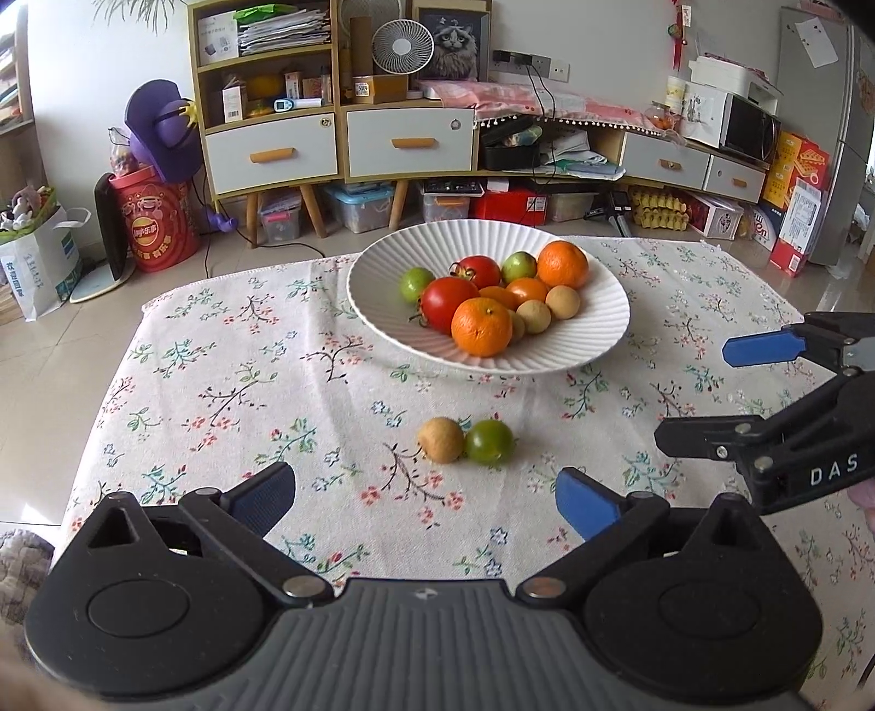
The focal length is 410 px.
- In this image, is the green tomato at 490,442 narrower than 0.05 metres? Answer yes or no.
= yes
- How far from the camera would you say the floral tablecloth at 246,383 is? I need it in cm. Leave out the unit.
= 26.5
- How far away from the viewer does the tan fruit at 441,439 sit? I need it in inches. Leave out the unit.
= 8.3
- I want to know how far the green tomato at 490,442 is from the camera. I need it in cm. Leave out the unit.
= 21.1
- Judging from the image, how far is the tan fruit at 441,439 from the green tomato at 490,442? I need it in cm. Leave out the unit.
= 2.6
